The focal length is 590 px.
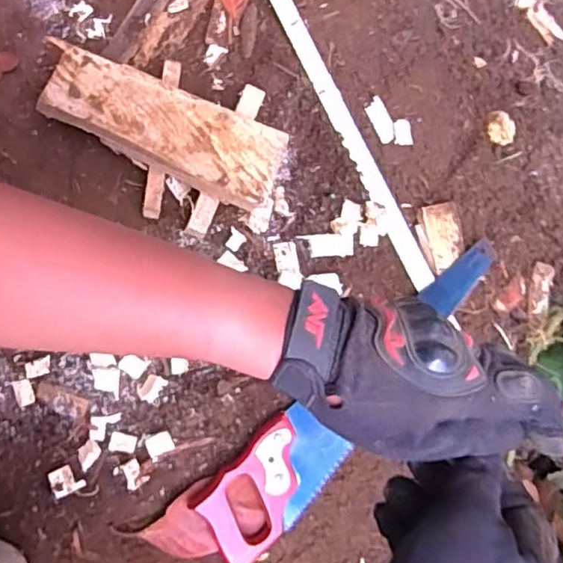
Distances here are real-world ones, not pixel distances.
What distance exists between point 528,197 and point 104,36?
0.60 meters

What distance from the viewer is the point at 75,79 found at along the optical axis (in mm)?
595

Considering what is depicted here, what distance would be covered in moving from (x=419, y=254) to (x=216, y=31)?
0.38 m

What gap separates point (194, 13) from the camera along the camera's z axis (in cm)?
71.2

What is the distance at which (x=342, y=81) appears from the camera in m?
0.74

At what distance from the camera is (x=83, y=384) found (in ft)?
2.10

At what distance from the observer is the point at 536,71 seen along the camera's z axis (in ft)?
2.83

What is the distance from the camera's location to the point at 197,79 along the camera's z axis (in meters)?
0.70

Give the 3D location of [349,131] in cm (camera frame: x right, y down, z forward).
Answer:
(8.2, -18.9, 73.1)

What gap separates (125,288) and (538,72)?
2.492ft

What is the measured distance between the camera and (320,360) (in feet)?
1.18

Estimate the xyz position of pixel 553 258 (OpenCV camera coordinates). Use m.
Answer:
(0.362, -0.041, 0.861)

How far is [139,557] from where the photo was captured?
2.110ft

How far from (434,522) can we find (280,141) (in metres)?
0.41

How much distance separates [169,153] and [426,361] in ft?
1.24

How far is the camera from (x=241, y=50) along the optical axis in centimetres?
71.0

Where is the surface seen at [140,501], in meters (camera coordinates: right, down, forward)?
(-0.148, 0.217, 0.642)

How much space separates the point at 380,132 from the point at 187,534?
503 millimetres
